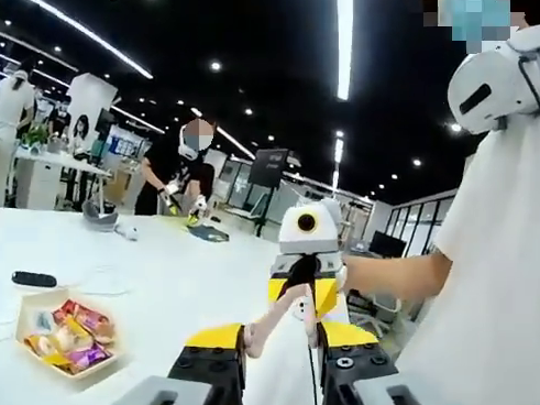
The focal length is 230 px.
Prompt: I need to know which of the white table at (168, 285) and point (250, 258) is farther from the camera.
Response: point (250, 258)

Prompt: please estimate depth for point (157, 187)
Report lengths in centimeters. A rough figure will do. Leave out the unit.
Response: 136

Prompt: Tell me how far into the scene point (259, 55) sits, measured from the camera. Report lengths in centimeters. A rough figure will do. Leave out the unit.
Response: 277

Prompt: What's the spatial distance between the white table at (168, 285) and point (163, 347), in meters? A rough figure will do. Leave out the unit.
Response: 0.27

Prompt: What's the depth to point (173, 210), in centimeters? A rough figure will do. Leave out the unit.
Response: 148

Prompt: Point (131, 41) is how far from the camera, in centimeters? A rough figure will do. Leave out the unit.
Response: 276

